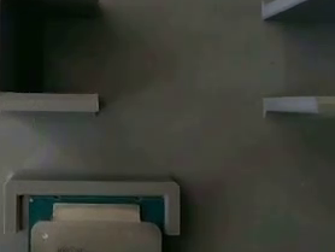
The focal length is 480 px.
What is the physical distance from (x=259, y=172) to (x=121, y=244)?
57 mm

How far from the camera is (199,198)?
0.584ft

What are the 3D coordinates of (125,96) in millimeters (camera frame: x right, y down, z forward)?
(-15, -10, 171)

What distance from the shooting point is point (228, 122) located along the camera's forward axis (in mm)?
178

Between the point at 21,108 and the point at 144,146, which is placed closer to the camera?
the point at 21,108

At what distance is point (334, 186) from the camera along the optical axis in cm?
18.6

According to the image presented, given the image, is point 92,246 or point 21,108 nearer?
point 21,108

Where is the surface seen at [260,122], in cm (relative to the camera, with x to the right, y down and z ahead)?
(3.3, -0.2, 18.0)

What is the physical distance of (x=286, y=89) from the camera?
0.594ft

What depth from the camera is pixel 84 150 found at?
170mm

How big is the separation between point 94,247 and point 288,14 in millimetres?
101

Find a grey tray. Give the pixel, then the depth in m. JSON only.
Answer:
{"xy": [220, 141], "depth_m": 0.178}

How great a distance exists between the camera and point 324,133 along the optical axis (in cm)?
18.4

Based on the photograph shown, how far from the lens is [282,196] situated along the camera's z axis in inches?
7.21

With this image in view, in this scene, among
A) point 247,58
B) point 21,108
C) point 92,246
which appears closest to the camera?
point 21,108

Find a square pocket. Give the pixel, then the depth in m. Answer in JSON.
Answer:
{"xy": [94, 191], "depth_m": 0.159}

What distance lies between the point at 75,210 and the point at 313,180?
0.09 metres

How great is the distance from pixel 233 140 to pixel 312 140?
29mm

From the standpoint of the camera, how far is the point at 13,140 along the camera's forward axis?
0.17 m
